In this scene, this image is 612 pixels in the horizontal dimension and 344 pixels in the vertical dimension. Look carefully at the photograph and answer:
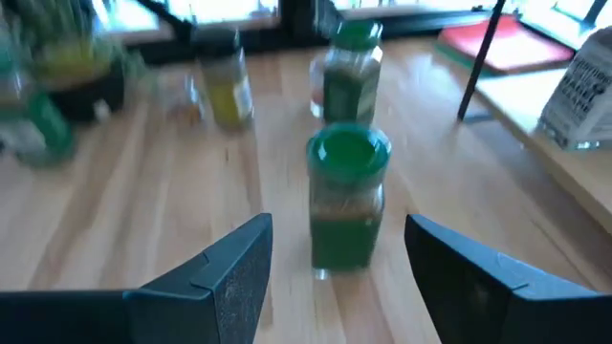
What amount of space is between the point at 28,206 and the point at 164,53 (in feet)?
0.906

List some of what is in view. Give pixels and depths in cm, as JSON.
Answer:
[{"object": "green-lidded jar", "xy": [348, 195], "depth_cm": 16.5}]

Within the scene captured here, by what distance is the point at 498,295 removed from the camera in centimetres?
6.1

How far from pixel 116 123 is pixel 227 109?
0.495ft

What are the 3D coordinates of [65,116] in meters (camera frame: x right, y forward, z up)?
(-0.275, 0.343, 0.064)

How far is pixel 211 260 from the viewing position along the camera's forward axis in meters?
0.071

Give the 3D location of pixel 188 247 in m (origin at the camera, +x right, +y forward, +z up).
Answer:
(-0.098, 0.248, -0.059)

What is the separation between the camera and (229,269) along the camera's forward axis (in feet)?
0.218

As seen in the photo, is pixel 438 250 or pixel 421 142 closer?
pixel 438 250

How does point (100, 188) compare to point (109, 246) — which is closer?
point (109, 246)

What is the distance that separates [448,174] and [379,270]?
126 millimetres

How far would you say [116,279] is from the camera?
230 mm

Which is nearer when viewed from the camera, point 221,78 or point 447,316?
point 447,316

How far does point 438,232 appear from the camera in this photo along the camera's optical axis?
88 mm

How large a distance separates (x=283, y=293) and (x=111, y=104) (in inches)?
12.53

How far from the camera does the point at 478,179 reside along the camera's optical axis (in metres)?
0.290

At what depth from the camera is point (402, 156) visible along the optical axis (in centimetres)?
31.4

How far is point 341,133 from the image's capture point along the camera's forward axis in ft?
0.564
